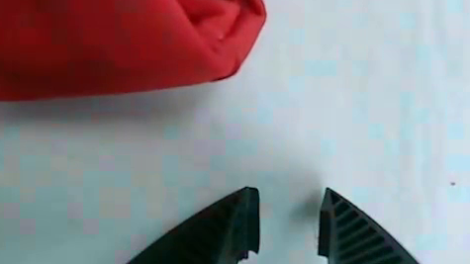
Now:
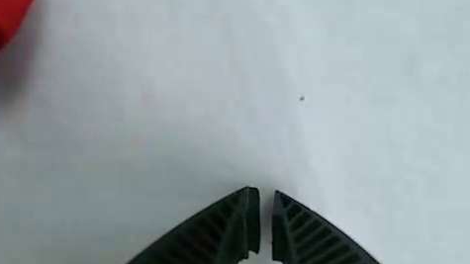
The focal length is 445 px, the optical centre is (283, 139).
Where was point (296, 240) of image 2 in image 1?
on the gripper
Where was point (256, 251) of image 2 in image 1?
on the gripper
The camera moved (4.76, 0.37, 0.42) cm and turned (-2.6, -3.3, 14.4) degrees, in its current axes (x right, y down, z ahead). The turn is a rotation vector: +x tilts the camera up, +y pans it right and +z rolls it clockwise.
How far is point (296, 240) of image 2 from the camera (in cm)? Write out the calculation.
Match in image 1: it moves with the camera, so can't triangulate
Depth by eye: about 10.8 cm
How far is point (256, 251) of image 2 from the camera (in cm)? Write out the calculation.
Match in image 1: it moves with the camera, so can't triangulate
Depth by eye: about 13.0 cm
